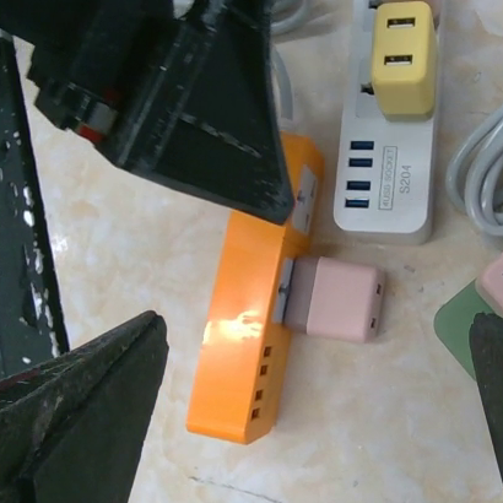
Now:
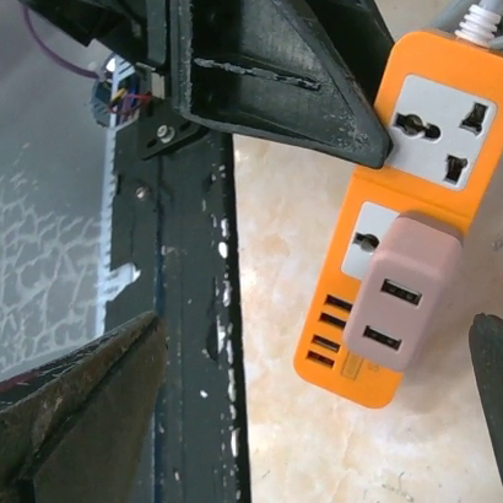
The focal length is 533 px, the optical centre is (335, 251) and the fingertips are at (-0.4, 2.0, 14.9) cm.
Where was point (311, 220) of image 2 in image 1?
[117, 183]
